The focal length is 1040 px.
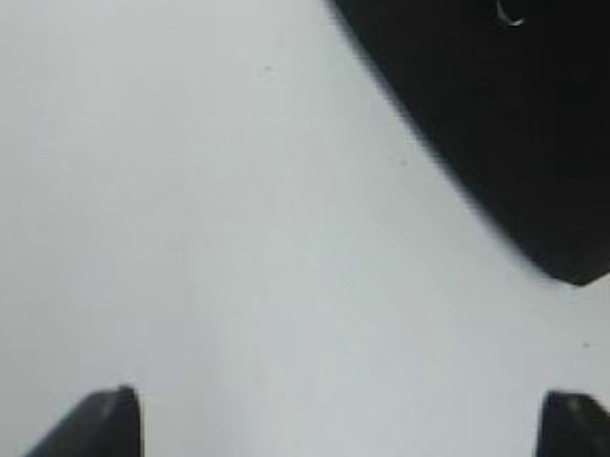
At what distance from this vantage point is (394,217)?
374 mm

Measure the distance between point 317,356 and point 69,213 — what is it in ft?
0.329

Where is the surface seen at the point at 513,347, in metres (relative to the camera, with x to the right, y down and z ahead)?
(0.072, 0.041, 0.359)

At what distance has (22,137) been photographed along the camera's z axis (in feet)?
1.235

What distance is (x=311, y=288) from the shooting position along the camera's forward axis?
0.362 meters

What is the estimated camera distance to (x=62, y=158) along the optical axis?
14.73 inches

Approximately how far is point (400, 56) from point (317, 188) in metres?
0.057

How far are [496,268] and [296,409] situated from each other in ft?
0.287

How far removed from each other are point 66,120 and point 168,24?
0.180 feet

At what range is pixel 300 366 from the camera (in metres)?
0.350

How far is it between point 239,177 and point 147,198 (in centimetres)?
3.3

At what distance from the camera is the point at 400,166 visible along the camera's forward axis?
1.256ft

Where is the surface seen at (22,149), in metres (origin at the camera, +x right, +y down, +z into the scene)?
(-0.101, -0.028, 0.375)

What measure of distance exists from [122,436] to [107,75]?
0.976 ft

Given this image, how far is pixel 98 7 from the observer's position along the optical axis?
39.9 cm

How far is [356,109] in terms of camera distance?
391 mm

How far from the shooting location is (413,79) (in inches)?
14.82

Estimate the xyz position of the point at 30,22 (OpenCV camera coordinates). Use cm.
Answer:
(-10.3, -7.8, 39.4)
